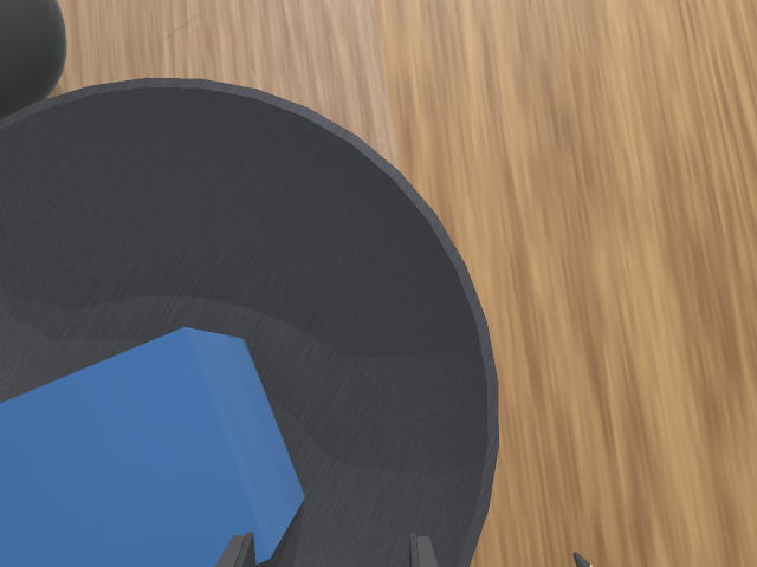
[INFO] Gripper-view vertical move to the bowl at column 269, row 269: Up
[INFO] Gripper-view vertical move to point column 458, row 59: Up
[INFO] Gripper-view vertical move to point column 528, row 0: Up
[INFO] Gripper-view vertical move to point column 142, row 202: Up
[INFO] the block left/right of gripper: Left
